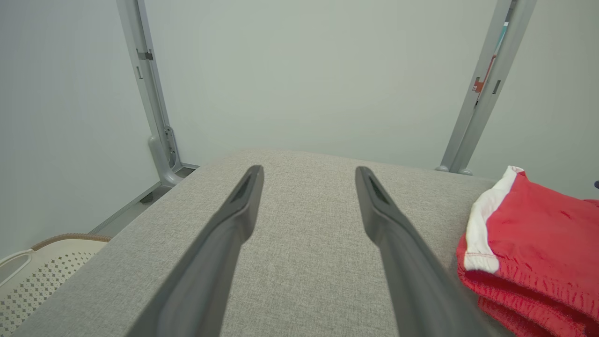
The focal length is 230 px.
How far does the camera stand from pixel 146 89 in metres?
0.69

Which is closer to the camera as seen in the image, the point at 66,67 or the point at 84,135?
the point at 66,67

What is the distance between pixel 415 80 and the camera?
0.60m

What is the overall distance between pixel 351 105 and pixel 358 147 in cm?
13.6

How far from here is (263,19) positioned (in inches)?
24.17

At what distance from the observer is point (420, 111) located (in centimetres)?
62.9

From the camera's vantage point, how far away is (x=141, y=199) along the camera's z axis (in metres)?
0.75

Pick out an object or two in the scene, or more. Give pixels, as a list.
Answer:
- garment [534, 247]
- perforated beige basket [37, 272]

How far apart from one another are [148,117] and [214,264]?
0.82 metres

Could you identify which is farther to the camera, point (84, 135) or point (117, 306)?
point (84, 135)

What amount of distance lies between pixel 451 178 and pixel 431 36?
37.4 cm

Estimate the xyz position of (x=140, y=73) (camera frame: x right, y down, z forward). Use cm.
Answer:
(-47.2, -26.1, 66.5)

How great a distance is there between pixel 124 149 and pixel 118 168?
2.28 inches

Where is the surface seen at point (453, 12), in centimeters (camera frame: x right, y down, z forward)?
(35.7, -34.4, 51.2)

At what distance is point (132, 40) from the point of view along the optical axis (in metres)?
0.62

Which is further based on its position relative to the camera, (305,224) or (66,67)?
(66,67)

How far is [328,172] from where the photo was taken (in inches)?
14.99

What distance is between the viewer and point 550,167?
0.61 metres
